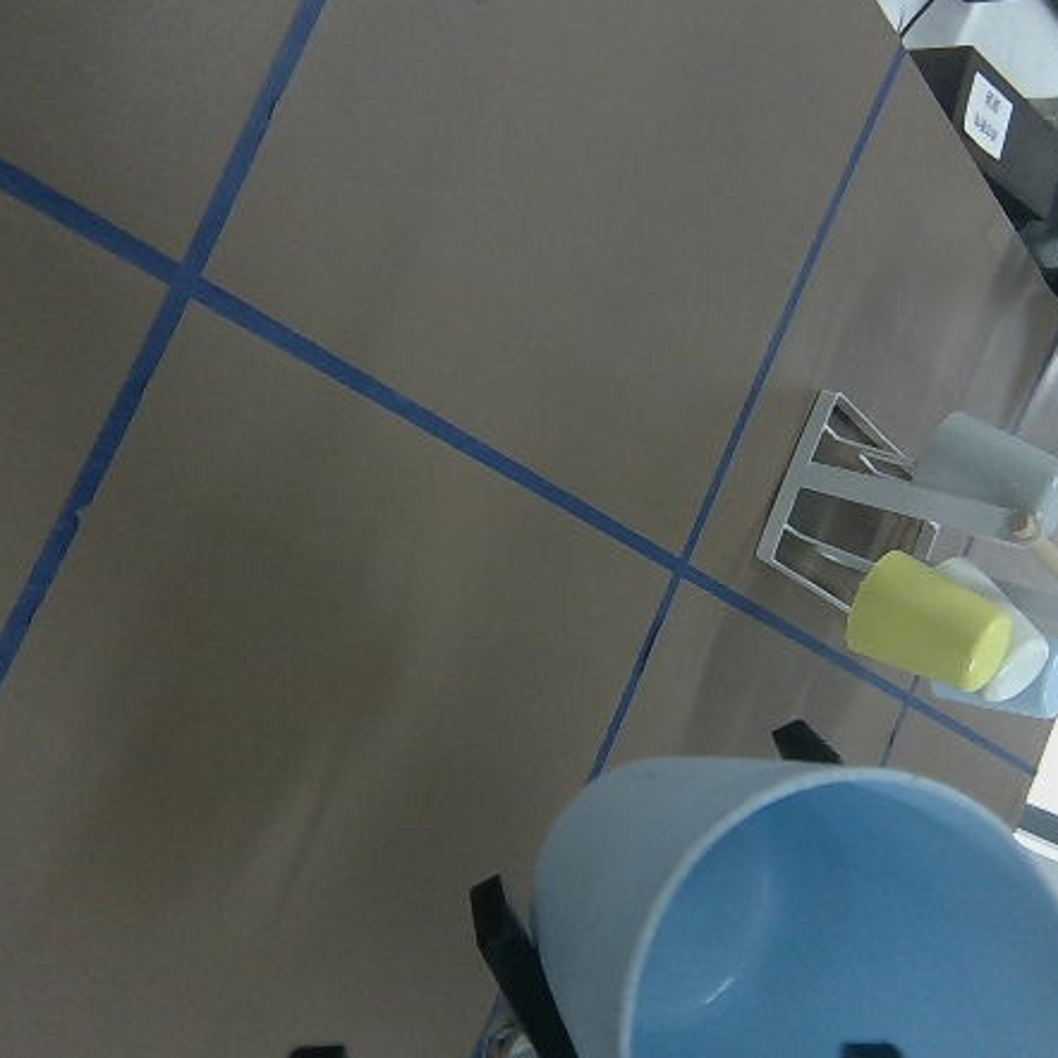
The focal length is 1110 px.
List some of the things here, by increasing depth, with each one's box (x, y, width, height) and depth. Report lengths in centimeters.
1. yellow cup: [845, 551, 168, 141]; 71.3 cm
2. white cup: [936, 558, 112, 143]; 74.4 cm

